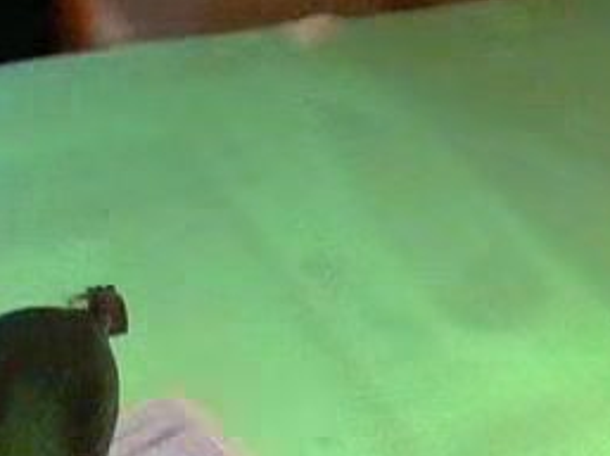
Depth estimate for the point at [423, 324], please.

42.1 cm.

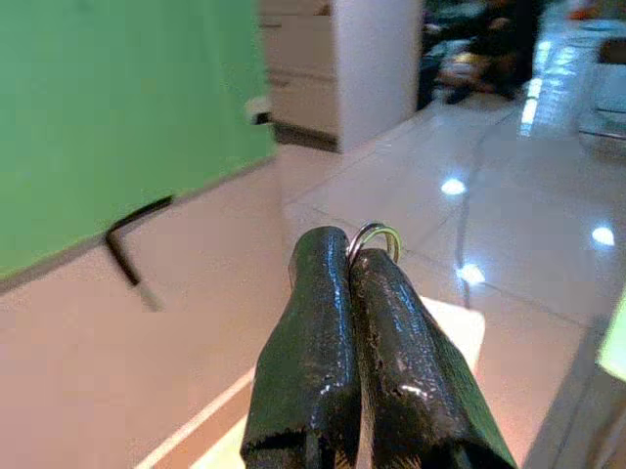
Depth estimate for the point at [79, 266], please.

45.9 cm.

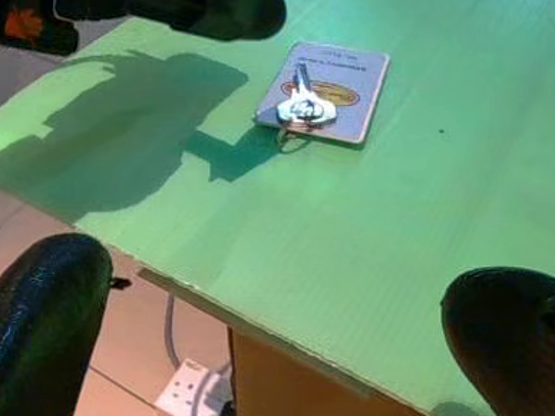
Depth estimate for the wall socket at [195, 393], please.

77.3 cm.

